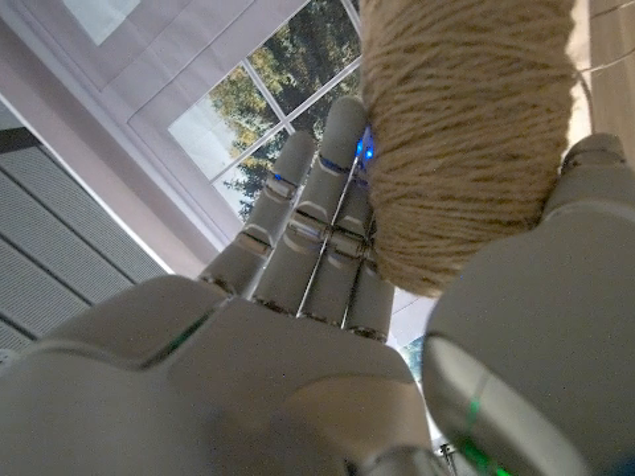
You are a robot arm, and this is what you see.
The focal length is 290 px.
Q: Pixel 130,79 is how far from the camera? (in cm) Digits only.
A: 59.3
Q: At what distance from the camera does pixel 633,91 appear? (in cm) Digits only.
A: 37.1
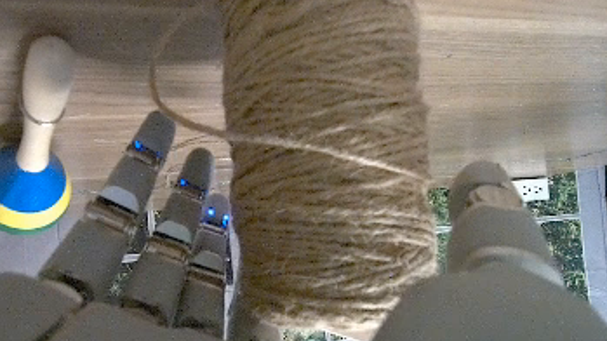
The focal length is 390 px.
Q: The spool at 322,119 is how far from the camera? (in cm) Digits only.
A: 11.5
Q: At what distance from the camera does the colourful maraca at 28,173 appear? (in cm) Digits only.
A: 21.2
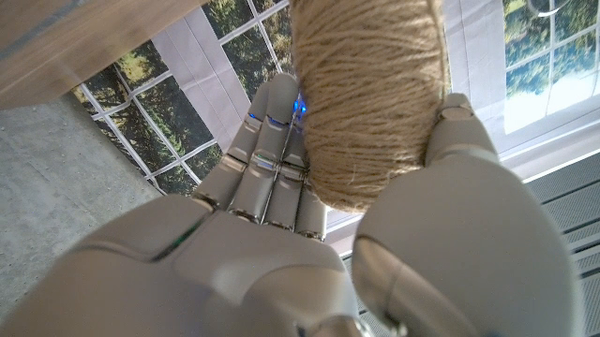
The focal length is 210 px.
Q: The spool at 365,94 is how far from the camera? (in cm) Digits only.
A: 8.2
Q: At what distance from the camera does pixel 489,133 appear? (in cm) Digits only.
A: 69.8
